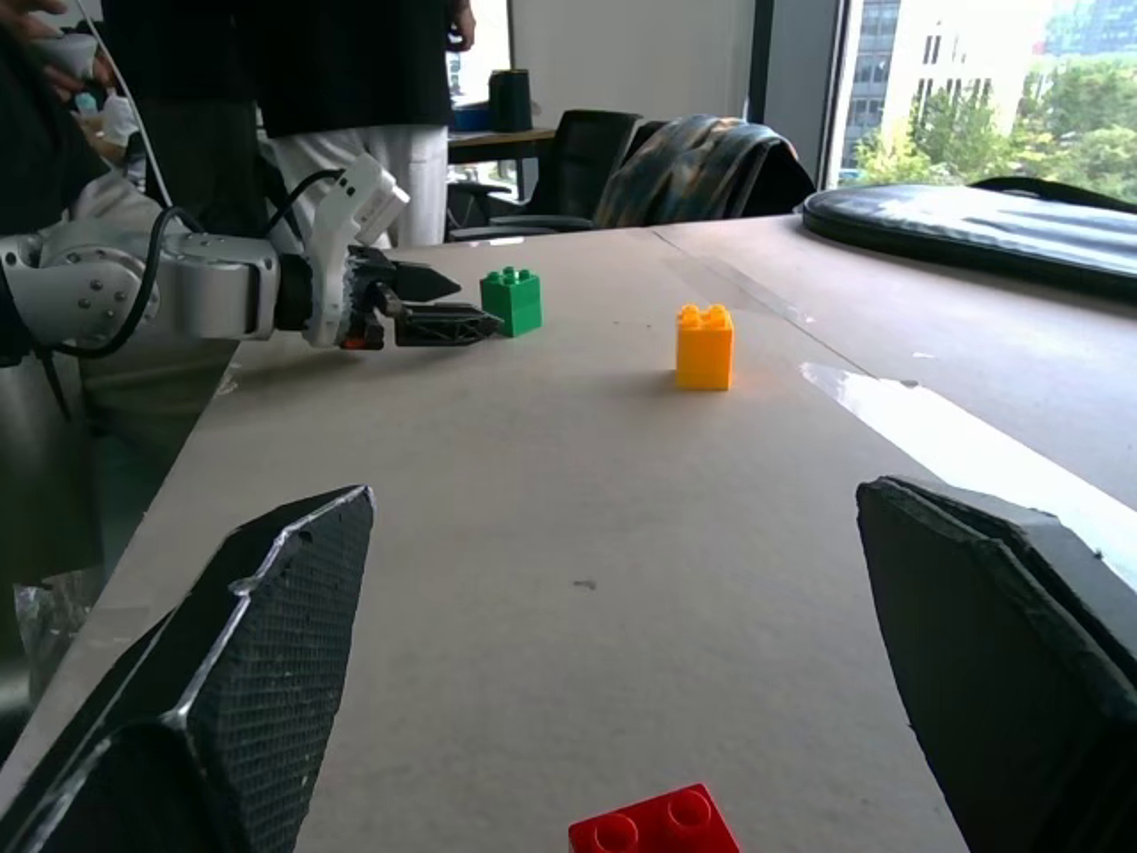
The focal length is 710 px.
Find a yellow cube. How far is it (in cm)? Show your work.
Position in the image: (706, 343)
Edges: (705, 310), (705, 390)
Size in pixels = 390 − 310 = 80 px
Actual size ≈ 4.7 cm
Distance = focal length × actual size / size in pixels = 710 × 4.7 / 80 = 41.7 cm
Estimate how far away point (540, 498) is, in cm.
31.0
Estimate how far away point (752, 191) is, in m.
1.072
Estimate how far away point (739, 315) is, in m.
0.518
